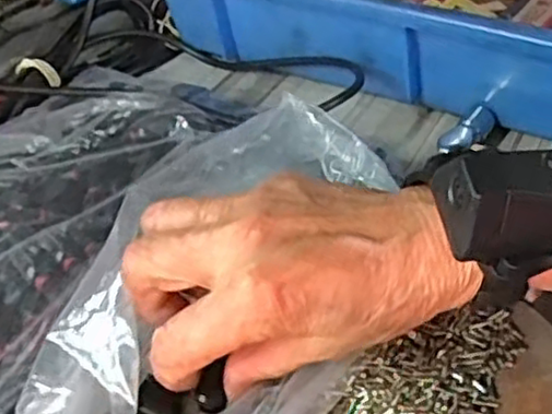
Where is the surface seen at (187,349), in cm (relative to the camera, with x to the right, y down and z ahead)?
(-2.8, 4.9, 27.4)

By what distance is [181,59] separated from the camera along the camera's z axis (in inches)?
22.64

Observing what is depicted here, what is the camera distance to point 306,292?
0.861 ft

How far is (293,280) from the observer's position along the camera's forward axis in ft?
0.86

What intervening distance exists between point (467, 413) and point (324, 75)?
281mm

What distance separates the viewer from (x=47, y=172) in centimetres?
42.4

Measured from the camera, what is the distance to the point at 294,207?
281 millimetres

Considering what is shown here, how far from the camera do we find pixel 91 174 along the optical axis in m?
0.42

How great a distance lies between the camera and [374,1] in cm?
42.9

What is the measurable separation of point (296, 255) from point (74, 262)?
0.14m

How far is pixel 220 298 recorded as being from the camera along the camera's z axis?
26.7 cm

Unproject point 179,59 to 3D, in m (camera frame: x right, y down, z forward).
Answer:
(-0.066, -0.111, 0.575)

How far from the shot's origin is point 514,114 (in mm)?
432

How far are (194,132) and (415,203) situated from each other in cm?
18.6

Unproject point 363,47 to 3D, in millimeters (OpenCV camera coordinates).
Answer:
(59, -104, 474)
